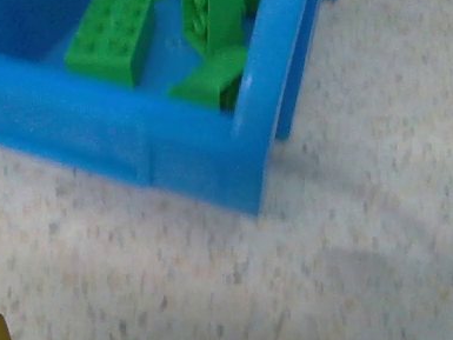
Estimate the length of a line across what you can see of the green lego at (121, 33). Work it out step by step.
Real span ≈ 3.4 cm
Endpoints: (81, 21), (149, 42)
Span in the image = √((149 − 81)² + (42 − 21)²) = 71 px
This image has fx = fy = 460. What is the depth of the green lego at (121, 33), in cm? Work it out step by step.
Distance from the camera = focal length × real span ÷ span in the image = 460 × 3.4 ÷ 71 = 22.0 cm
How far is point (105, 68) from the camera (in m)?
0.216
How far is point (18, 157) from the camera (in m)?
0.203
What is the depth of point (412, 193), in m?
0.198
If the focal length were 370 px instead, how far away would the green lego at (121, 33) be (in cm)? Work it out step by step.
Distance from the camera = focal length × real span ÷ span in the image = 370 × 3.4 ÷ 71 = 17.7 cm
